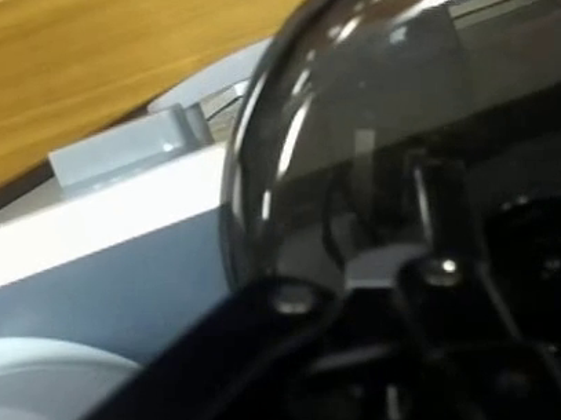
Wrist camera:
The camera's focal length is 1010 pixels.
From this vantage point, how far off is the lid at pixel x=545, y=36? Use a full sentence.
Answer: Looking through the camera, the lid at pixel x=545, y=36 is about 17.3 cm away.
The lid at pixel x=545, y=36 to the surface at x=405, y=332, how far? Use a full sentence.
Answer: The estimated distance from the surface at x=405, y=332 to the lid at pixel x=545, y=36 is 7.7 cm.
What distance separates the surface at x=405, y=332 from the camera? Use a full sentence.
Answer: The picture puts the surface at x=405, y=332 at a depth of 12.0 cm.
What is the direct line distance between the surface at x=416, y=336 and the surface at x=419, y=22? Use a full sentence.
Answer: The segment joining the surface at x=416, y=336 and the surface at x=419, y=22 has a length of 8.1 cm.
